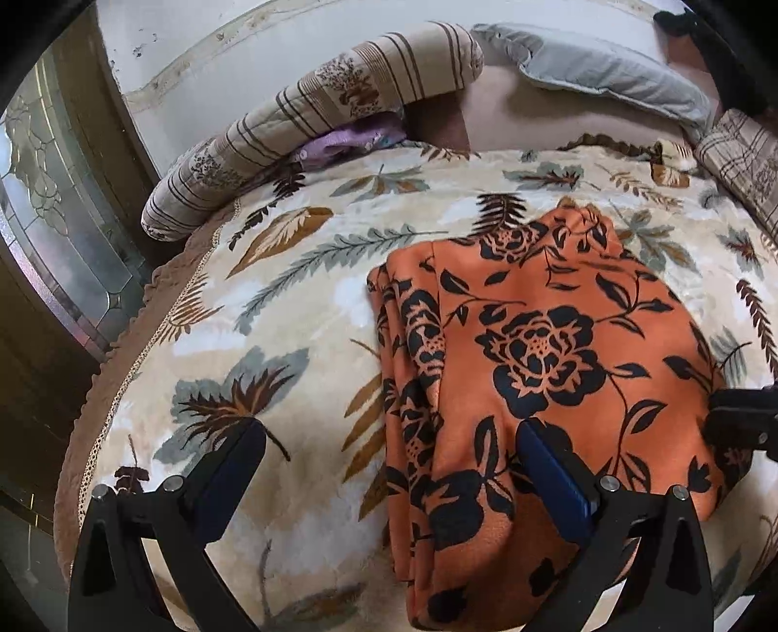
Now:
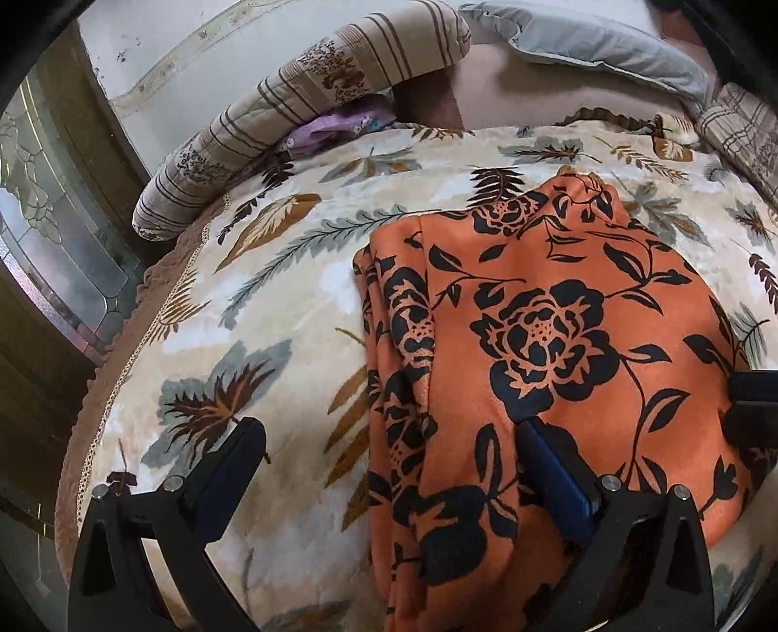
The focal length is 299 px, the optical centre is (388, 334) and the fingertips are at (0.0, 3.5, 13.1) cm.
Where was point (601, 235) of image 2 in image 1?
[594, 265]
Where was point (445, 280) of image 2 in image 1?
[455, 302]
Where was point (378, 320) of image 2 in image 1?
[395, 334]
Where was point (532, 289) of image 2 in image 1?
[531, 311]
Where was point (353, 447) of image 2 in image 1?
[368, 447]
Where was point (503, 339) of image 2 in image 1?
[505, 349]
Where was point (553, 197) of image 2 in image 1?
[553, 228]
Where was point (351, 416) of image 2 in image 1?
[366, 419]
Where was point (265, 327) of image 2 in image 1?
[279, 337]
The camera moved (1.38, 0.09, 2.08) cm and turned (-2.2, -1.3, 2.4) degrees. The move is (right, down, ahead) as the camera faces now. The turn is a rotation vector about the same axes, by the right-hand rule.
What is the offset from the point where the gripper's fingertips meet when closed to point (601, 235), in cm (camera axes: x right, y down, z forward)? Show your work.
Match in image 1: (594, 265)
Lens distortion: too large to triangulate
Estimated depth ~ 15.2 cm
Right of the camera ~ 14.1 cm
Down from the camera ~ -6.6 cm
From the fingertips = (right, down, depth) - fingertips = (14.1, -6.6, 15.2) - (0.0, 3.5, 13.1) = (14.1, -10.1, 2.1) cm
Would closing now pinch that exact spot? no
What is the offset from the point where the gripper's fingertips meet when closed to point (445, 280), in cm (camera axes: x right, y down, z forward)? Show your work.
Match in image 1: (455, 302)
Lens distortion: small
Without the rotation = (455, 302) rotated by (2.2, 1.3, -2.4) degrees = (461, 287)
Disparity in x = 461 - 445 = 16 px
Pixels from centre = 461 - 388 = 73 px
Depth = (focal length * move right - pixels from centre * move ahead) / disparity = (299 * 1.38 - 73 * 2.08) / 16 = (412.62 - 151.84) / 16 = 260.78 / 16 = 16.3 cm
Right of the camera = (x - centre x) * depth / focal length = (445 - 388) * 16.3 / 299 = 3.1 cm
Down from the camera = (y - centre y) * depth / focal length = (280 - 334) * 16.3 / 299 = -2.9 cm
From the fingertips = (right, down, depth) - fingertips = (3.1, -2.9, 16.3) - (0.0, 3.5, 13.1) = (3.1, -6.4, 3.2) cm
Would closing now pinch that exact spot? no
